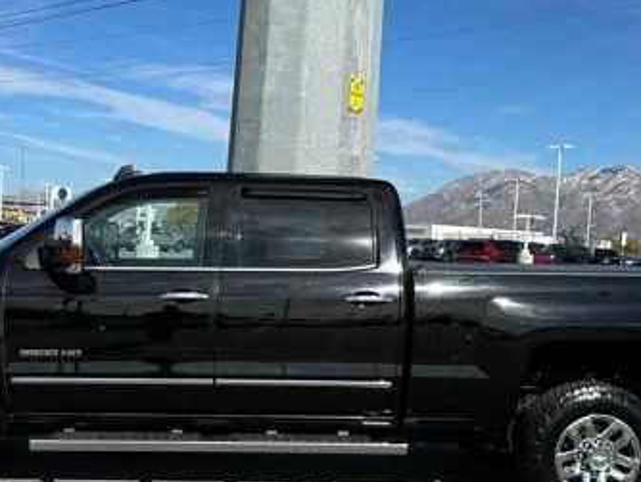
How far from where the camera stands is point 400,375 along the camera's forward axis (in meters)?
5.84

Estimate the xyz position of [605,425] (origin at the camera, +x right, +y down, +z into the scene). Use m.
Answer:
(1.70, 1.10, 5.92)

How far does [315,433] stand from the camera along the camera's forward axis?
5.94 m

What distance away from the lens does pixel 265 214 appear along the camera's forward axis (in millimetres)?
5977

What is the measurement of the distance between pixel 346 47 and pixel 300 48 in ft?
1.94

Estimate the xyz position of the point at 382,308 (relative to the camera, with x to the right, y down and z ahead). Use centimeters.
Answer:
(37, 40, 583)

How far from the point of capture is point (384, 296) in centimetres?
584

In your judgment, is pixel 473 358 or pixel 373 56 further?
pixel 373 56

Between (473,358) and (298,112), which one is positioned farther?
(298,112)

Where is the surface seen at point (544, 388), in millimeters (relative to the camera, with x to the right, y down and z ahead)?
(1409, 936, 6254)

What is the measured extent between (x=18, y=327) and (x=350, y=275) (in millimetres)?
1971

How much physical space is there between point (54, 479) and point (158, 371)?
1.28 meters

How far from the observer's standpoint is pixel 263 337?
18.8ft

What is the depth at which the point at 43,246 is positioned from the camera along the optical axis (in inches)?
219

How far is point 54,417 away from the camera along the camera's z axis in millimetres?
5660

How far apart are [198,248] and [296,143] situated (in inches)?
245

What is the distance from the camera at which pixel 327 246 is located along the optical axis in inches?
235

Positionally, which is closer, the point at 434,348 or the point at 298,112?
the point at 434,348

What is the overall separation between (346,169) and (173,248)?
6.47m

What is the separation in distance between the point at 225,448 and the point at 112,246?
54.0 inches

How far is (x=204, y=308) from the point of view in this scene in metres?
5.69
